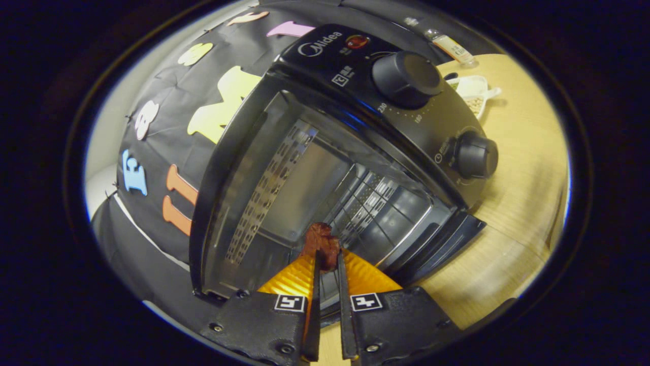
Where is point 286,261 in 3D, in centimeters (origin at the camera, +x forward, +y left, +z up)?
(27.4, 8.2, -16.6)

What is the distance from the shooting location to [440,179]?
83 mm

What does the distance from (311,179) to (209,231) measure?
9.26 inches

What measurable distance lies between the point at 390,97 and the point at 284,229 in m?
0.331

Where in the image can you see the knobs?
(406, 79)

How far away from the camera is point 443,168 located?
77 mm

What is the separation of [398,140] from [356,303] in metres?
0.094

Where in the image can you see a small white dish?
(475, 91)

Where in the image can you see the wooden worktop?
(512, 203)

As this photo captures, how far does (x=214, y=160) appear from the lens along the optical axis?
0.076m

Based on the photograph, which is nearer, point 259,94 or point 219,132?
point 259,94

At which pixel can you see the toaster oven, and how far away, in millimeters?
(325, 168), 312 millimeters

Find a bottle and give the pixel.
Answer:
(449,46)

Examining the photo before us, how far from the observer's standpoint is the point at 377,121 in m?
0.069

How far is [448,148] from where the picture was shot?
7.3cm

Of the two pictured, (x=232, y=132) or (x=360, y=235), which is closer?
(x=232, y=132)

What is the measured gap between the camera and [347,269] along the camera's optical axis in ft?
0.330

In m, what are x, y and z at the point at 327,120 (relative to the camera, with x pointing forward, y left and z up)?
(0.085, 0.001, 0.042)

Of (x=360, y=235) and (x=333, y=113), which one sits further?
(x=360, y=235)

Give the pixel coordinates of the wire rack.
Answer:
(378, 208)

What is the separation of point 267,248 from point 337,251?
218 mm

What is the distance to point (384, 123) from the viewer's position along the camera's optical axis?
0.223ft

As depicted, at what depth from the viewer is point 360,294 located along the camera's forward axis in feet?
0.230
